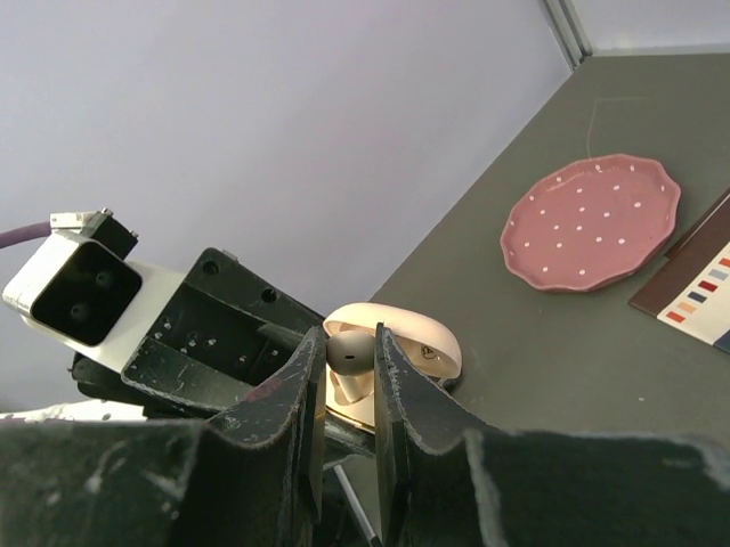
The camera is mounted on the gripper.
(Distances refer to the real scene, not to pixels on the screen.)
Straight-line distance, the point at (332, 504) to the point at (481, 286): 32.4 centimetres.
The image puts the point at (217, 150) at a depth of 60.6 centimetres.
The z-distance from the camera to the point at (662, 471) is 3.2 centimetres.
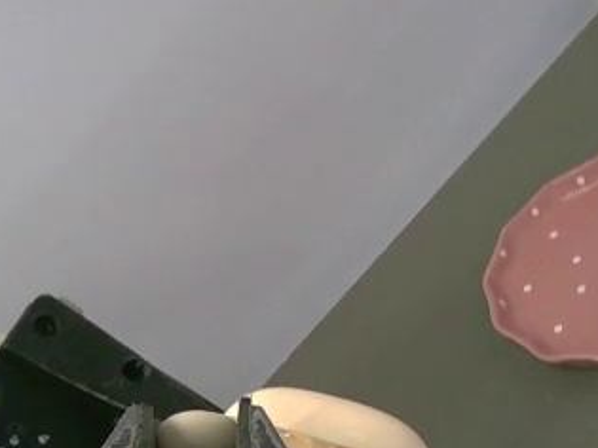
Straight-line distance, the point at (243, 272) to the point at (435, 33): 30.2 centimetres.
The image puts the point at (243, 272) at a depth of 74.9 centimetres.
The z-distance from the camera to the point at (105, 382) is 21.8 centimetres.
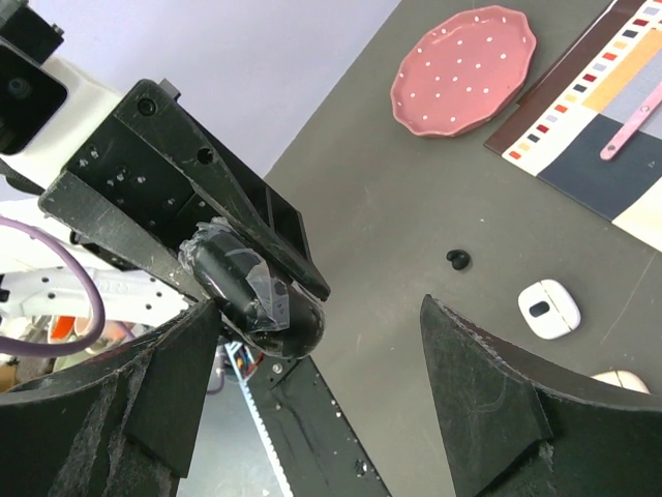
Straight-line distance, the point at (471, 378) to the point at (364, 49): 73.2 centimetres.
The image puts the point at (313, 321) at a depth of 14.7 centimetres.
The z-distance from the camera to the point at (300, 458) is 51.5 centimetres.
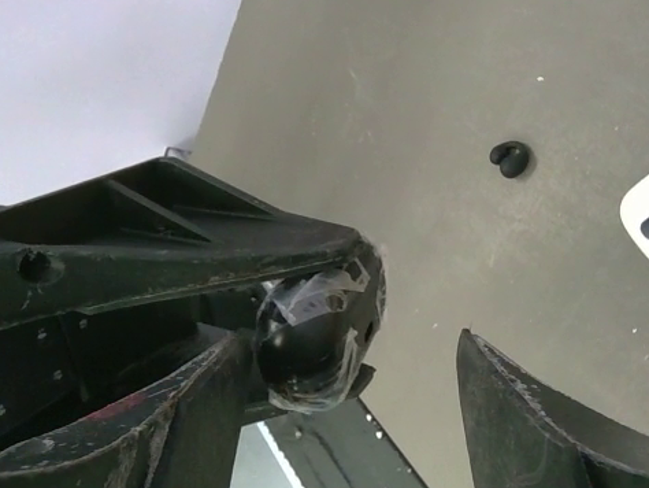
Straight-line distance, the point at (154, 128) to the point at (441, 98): 44.8 centimetres.
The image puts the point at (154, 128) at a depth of 72.5 centimetres.
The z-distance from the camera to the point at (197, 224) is 17.0 centimetres.
